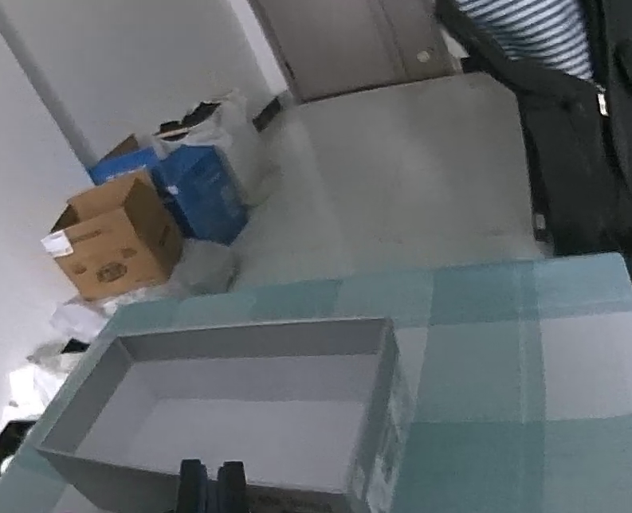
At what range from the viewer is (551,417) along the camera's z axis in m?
0.223

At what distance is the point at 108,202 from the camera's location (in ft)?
3.799

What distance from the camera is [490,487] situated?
202 mm

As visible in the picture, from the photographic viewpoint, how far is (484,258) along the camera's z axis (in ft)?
3.384

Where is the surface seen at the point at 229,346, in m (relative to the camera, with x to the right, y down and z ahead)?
(-0.050, 0.051, 0.276)

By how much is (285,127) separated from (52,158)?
4.193 feet

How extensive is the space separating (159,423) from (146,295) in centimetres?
84.0

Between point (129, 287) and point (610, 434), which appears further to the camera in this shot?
point (129, 287)

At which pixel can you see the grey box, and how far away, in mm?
[240, 432], 276 mm

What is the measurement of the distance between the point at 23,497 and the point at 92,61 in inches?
57.34

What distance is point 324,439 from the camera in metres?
0.254

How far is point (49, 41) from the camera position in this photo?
4.011ft

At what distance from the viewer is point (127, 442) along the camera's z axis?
0.940 feet

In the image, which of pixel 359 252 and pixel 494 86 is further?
pixel 494 86

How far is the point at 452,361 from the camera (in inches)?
10.99

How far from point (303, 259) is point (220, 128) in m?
0.518

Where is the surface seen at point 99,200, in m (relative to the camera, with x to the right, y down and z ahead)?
(-0.540, -0.158, 1.162)

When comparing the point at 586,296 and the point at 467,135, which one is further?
the point at 467,135
